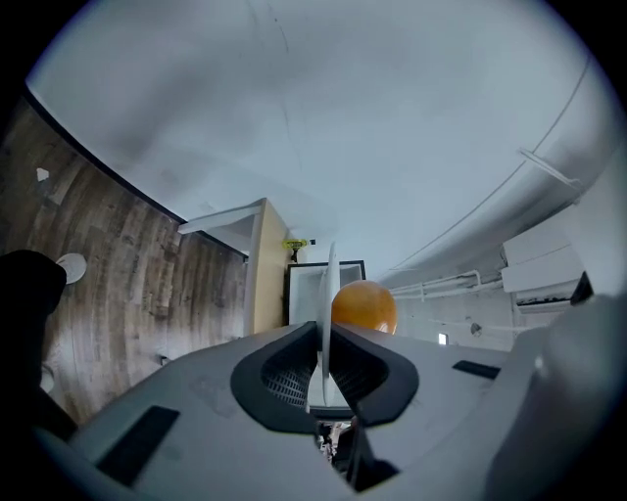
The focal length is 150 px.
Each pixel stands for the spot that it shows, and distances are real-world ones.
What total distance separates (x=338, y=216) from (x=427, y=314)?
12.041ft

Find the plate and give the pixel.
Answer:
(327, 295)

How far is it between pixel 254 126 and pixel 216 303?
1.31m

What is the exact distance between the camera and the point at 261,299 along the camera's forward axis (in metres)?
0.58

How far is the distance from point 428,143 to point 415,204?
0.43 metres

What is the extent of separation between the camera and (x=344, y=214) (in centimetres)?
87.7

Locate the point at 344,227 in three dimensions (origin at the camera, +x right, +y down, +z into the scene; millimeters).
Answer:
(203, -157, 1030)

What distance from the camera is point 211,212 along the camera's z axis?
0.78 m

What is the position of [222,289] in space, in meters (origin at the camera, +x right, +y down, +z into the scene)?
(-0.852, 0.365, 1.206)

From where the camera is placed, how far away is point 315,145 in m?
0.45

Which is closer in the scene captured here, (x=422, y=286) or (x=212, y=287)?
(x=212, y=287)

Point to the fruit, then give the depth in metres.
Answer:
[363, 306], 0.112 metres

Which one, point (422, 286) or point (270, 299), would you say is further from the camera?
point (422, 286)

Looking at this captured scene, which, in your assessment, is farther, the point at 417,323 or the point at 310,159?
the point at 417,323

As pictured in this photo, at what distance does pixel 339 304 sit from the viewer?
4.60 inches

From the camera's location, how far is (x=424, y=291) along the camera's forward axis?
2290mm

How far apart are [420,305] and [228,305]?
161.18 inches

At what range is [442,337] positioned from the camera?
67.57 inches

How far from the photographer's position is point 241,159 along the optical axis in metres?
0.47
